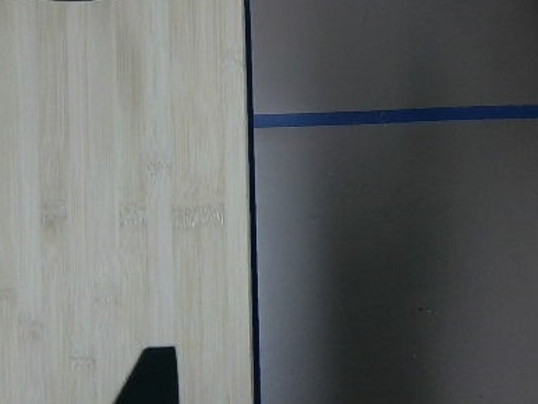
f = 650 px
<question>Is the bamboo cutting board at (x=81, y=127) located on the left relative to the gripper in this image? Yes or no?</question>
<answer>Yes</answer>
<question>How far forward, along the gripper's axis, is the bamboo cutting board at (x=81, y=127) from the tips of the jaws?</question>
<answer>About 314mm</answer>
